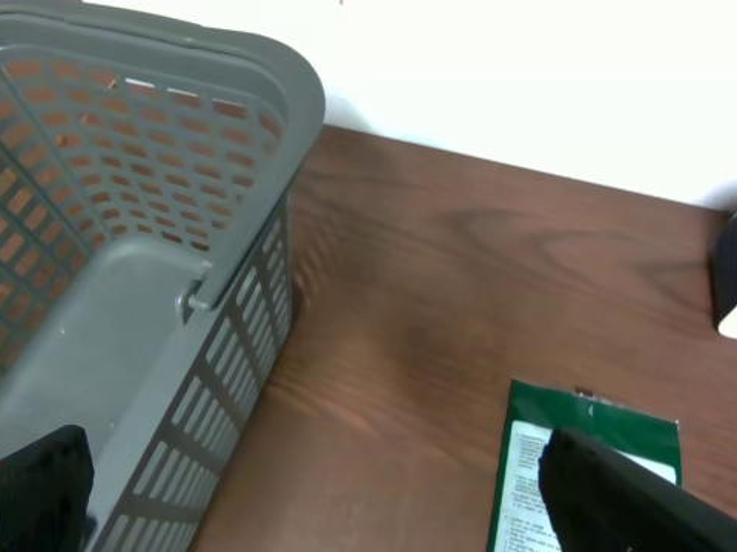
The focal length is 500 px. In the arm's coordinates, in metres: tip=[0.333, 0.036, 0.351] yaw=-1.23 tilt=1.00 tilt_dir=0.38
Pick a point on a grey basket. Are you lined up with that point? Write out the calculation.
Grey basket: pixel (204, 92)
Where the gripper would land if lowered vertically: (336, 547)
Offset right in the image ≈ -0.077 m
Offset up in the image ≈ 0.249 m
Image right, in the arm's axes = (cos(yaw), sin(yaw)) = (cos(-1.23), sin(-1.23)) = (0.334, -0.942)
Image up, in the arm's axes = (-sin(yaw), cos(yaw)) = (0.942, 0.334)
Move = offset right * image right + offset up * image up = -0.077 * (0.334, -0.942) + 0.249 * (0.942, 0.334) = (0.209, 0.156) m
Goal = tip + move = (0.333, 0.036) + (0.209, 0.156) = (0.542, 0.192) m
Distance to move = sqrt(0.209^2 + 0.156^2) = 0.261 m
Lined up (within 0.02 m)? 0.261 >= 0.02, so no
